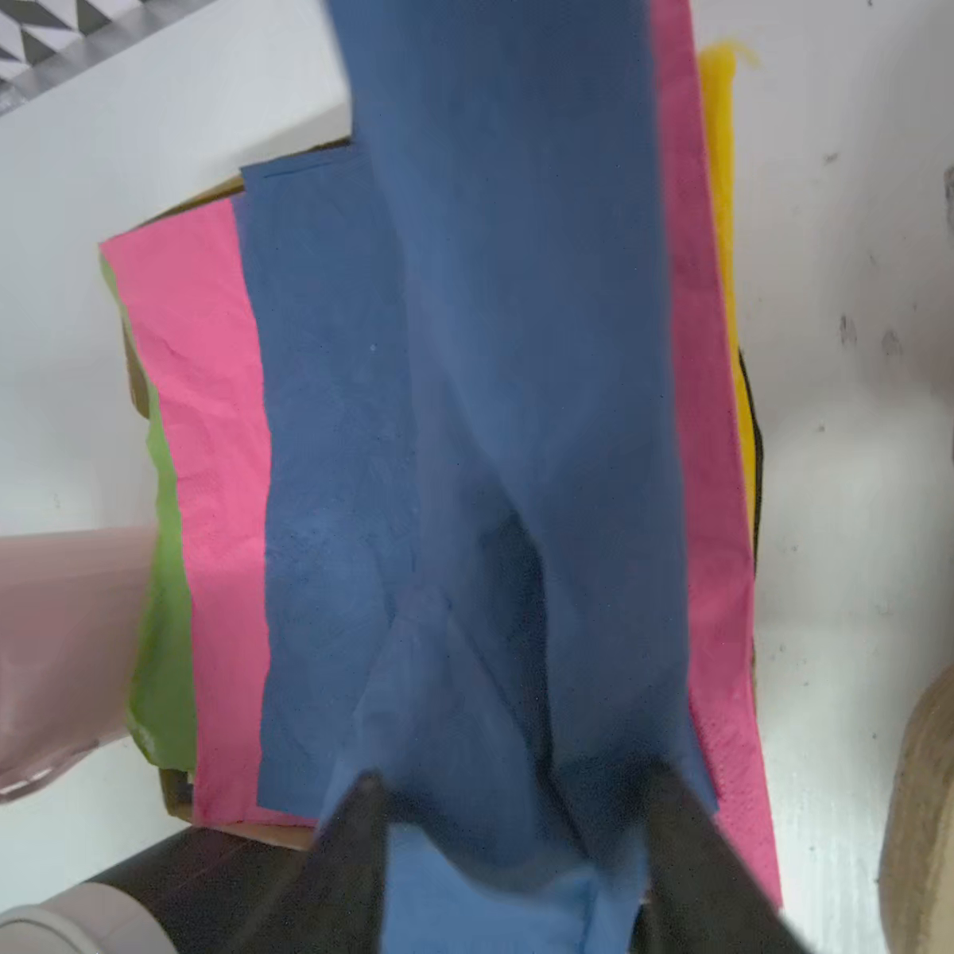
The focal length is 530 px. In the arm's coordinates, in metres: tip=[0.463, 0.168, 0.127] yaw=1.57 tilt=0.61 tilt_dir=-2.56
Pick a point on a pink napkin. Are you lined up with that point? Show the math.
Pink napkin: pixel (214, 431)
Going straight down, the gripper lands at: (587, 649)
Error right in the picture ≈ -0.120 m
Error up in the picture ≈ 0.073 m
Picture right, in the arm's axes = (cos(yaw), sin(yaw)) = (cos(1.57), sin(1.57)) = (0.001, 1.000)
Picture up, in the arm's axes = (-sin(yaw), cos(yaw)) = (-1.000, 0.001)
Move = error right × picture right + error up × picture up = -0.120 × (0.001, 1.000) + 0.073 × (-1.000, 0.001) = (-0.073, -0.120) m
New position = tip + move = (0.463, 0.168) + (-0.073, -0.120) = (0.390, 0.048) m
Distance to move = √((-0.073)² + (-0.120)²) = 0.140 m
Lined up (within 0.02 m)? 0.140 ≥ 0.02, so no
